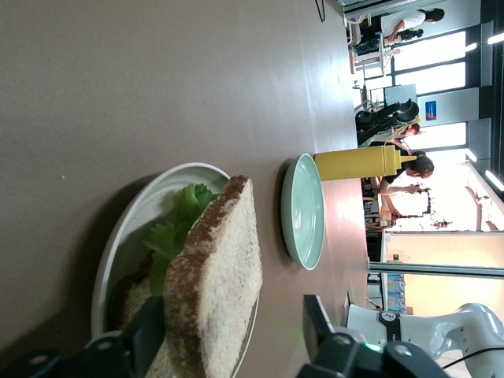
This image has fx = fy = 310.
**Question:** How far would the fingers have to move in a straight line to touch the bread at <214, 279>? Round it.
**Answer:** ~1 in

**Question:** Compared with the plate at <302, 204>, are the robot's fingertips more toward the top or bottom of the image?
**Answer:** bottom

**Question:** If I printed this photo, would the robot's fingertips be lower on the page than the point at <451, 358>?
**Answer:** no

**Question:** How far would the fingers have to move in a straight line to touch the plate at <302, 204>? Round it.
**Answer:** ~17 in

